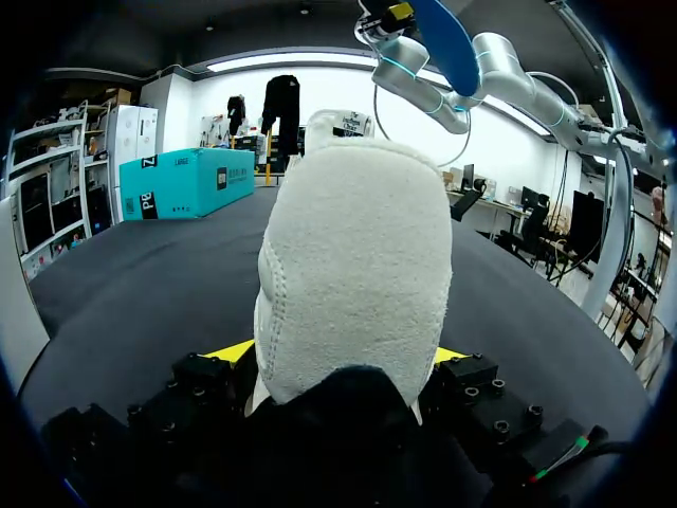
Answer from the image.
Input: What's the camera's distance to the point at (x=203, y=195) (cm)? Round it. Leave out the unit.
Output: 42
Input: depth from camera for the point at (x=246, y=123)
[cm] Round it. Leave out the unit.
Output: 263
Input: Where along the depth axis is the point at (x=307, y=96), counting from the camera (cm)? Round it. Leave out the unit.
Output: 261
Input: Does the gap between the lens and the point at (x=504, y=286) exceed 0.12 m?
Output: yep
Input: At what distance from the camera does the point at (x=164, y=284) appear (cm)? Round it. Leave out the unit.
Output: 18
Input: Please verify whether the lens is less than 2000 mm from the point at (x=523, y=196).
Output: nope
